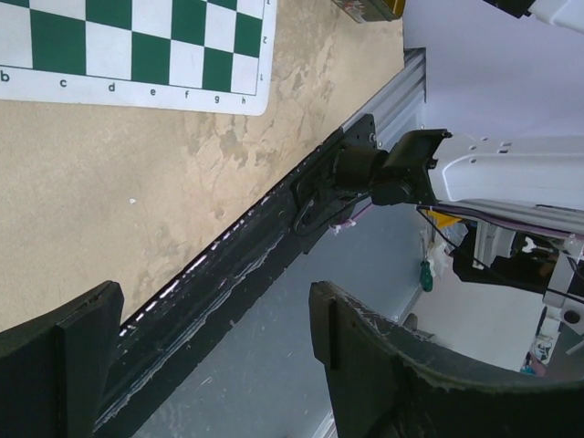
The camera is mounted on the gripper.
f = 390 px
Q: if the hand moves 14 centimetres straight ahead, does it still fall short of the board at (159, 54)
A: yes
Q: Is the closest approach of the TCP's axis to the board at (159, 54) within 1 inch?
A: no
